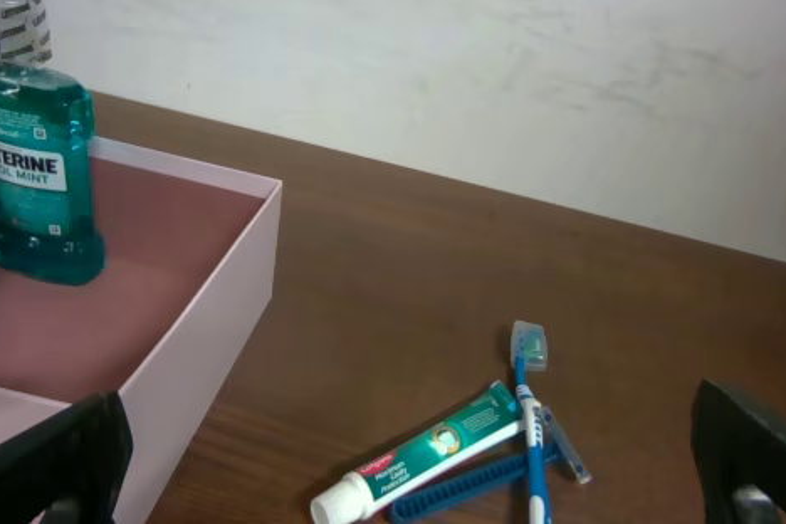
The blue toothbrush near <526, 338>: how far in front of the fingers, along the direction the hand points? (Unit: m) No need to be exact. 0.24 m
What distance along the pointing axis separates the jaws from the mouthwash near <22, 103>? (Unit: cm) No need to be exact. 22 cm
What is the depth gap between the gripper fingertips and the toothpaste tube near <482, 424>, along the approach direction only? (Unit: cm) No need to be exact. 16 cm
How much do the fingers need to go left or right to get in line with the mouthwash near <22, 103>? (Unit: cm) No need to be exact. 20 cm left
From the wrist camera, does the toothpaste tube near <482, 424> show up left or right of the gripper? right
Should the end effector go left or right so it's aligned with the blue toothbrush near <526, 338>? right
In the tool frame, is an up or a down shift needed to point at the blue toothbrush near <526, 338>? down
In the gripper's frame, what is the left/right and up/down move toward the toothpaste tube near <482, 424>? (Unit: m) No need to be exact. 0.05 m right, 0.16 m down
